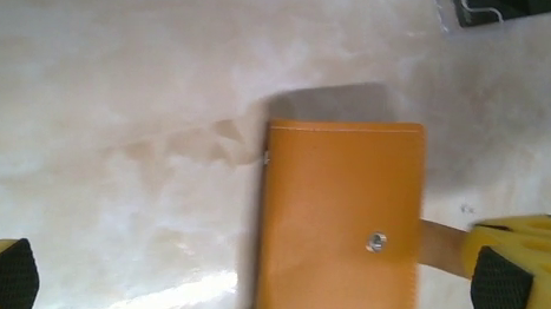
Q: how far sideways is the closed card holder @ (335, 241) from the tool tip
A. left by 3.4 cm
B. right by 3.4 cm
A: B.
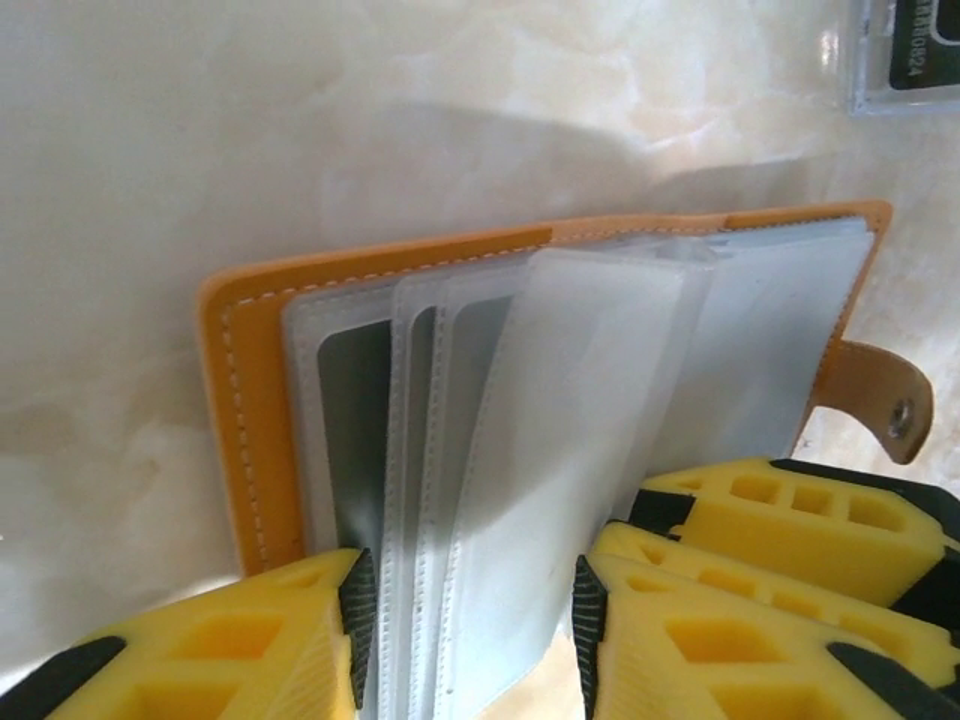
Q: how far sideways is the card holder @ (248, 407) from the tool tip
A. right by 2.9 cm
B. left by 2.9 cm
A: B.
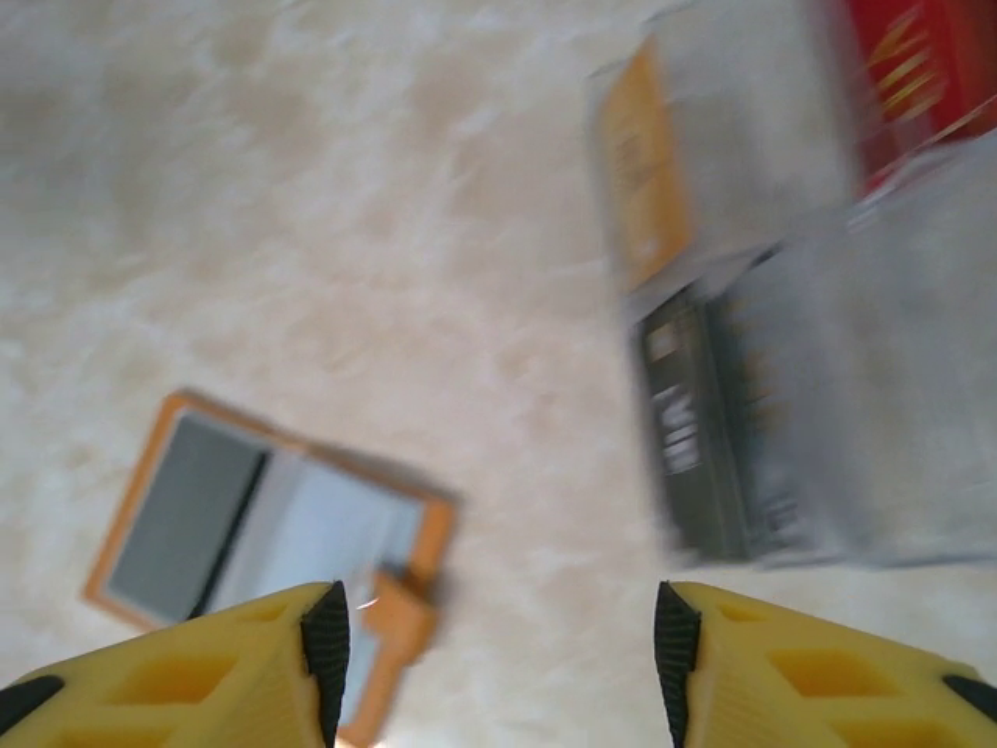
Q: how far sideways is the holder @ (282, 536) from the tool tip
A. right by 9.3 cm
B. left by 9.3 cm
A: B.
